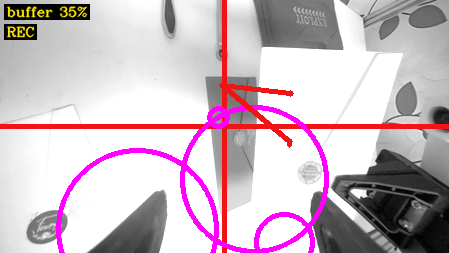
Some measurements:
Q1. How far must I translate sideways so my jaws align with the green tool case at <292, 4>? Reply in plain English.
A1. The TCP must translate sideways to align with the green tool case at <292, 4>, by 114 mm to the right.

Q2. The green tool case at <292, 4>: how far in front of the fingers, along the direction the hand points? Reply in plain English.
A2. Looking down the gripper's axis, the fingertips are behind the green tool case at <292, 4> by 355 mm.

